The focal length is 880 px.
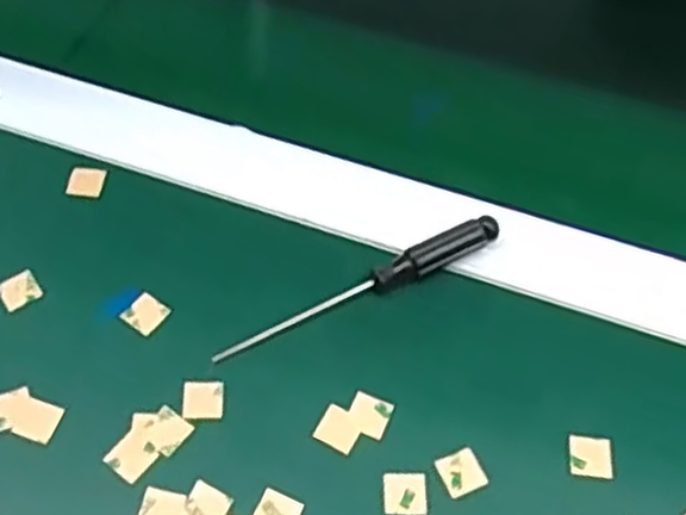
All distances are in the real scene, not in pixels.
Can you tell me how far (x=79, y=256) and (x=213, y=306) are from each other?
6.7 centimetres

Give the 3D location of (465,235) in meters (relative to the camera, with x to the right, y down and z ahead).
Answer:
(0.052, -0.009, 0.377)

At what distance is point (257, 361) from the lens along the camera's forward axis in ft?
1.16

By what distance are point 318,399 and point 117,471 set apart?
0.265 ft

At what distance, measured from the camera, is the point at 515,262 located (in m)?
0.38

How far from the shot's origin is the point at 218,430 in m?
0.34

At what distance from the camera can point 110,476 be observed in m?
0.32

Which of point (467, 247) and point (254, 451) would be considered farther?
point (467, 247)

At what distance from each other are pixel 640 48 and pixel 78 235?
2.584 feet

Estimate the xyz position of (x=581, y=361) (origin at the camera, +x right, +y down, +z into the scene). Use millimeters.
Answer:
(96, 42, 357)

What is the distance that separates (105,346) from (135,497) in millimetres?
67

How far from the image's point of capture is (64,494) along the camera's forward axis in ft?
1.05

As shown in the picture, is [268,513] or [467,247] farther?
[467,247]

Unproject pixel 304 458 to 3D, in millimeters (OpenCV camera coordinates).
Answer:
(-15, 76, 332)

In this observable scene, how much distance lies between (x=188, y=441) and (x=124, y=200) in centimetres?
12.3

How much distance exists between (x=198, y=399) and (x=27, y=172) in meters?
0.14

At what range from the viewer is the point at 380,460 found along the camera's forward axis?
0.33 m

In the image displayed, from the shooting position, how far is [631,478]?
1.095 ft

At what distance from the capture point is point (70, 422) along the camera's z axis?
0.34 meters

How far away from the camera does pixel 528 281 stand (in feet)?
1.23
